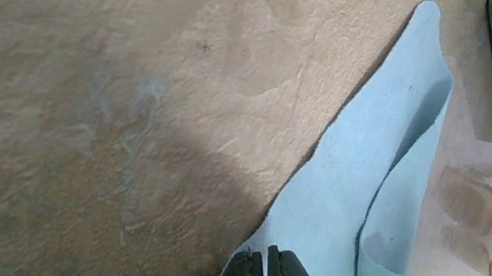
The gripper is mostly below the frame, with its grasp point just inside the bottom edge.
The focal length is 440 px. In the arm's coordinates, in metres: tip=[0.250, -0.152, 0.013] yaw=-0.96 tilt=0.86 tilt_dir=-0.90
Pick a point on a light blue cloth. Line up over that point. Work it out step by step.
Light blue cloth: pixel (344, 214)
Spot straight below the gripper: (261, 272)
Offset right in the image ≈ 0.038 m
Offset up in the image ≈ -0.006 m (as if seen from straight overhead; perspective puts the point's pixel above the landing spot)
Image right, in the arm's axes = (cos(yaw), sin(yaw)) = (cos(-0.96), sin(-0.96)) = (0.574, -0.819)
Image up, in the arm's axes = (-sin(yaw), cos(yaw)) = (0.819, 0.574)
Move = offset right · image right + offset up · image up = 0.038 · (0.574, -0.819) + (-0.006) · (0.819, 0.574) = (0.017, -0.035) m
Goal = tip + move = (0.250, -0.152) + (0.017, -0.035) = (0.267, -0.187) m
Length of the move = √(0.017² + (-0.035)²) = 0.039 m
Already lined up (within 0.02 m)? 0.039 ≥ 0.02, so no
